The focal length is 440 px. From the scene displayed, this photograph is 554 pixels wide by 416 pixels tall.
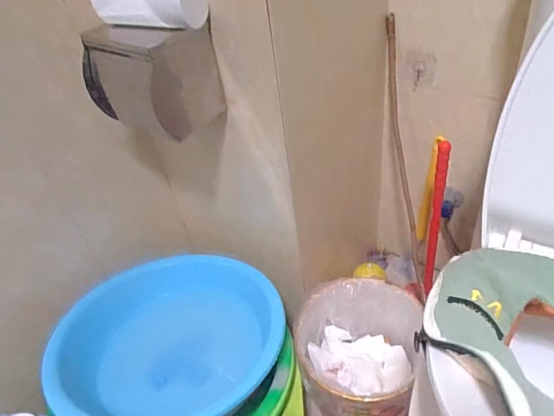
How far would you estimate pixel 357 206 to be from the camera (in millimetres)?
953

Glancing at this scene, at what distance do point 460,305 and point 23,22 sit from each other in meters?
0.641

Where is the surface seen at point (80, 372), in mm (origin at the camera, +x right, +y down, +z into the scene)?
(-280, 235, 652)

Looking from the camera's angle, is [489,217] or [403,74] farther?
[403,74]

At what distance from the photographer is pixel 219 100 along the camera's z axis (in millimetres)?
642

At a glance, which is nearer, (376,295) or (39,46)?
(39,46)

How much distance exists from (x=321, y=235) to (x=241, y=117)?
304 mm

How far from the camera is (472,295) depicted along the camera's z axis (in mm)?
450

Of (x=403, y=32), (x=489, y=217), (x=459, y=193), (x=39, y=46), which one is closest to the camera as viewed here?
(x=489, y=217)

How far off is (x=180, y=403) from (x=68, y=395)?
0.152 metres

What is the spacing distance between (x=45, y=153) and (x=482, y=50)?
2.329 feet

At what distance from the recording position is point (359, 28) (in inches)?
28.69

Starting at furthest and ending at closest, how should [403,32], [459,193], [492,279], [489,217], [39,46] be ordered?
[459,193] → [403,32] → [39,46] → [489,217] → [492,279]

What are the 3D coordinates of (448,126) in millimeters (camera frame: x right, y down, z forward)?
(330, -157, 825)

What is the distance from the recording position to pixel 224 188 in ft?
2.687

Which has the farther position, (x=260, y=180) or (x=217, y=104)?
(x=260, y=180)

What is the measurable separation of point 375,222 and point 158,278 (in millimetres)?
549

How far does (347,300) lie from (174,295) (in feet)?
0.998

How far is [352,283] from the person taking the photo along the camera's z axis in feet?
2.597

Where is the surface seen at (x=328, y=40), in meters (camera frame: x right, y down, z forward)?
(0.077, -0.246, 0.646)

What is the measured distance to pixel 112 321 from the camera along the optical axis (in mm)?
709

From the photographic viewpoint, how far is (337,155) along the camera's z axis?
79.3 cm

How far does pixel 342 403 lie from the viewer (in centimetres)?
65.4
